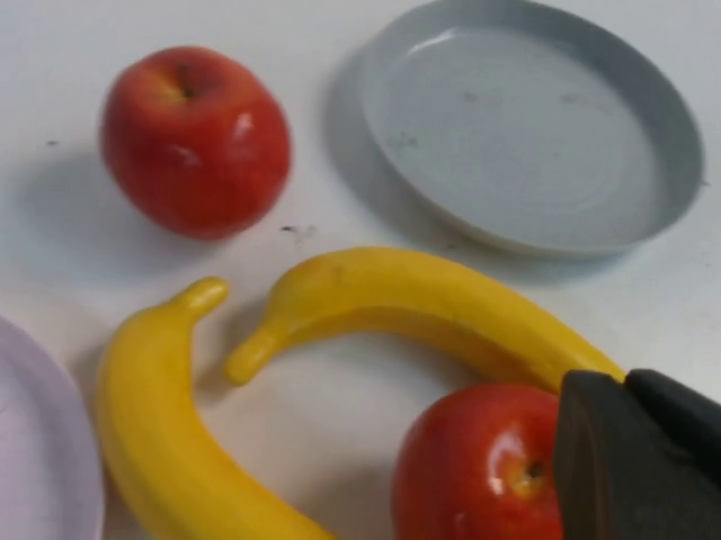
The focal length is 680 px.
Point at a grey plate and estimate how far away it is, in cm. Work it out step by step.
Position in the image: (544, 137)
Opposite edges: (366, 118), (699, 136)
Size in pixels = sqrt((699 - 366)^2 + (136 - 118)^2) = 333 px
Actual size ≈ 17.4 cm
Depth = focal length * actual size / size in pixels = 680 * 17.4 / 333 = 35.5 cm
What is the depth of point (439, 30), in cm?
41.0
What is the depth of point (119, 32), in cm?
39.8
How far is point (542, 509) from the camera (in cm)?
19.2
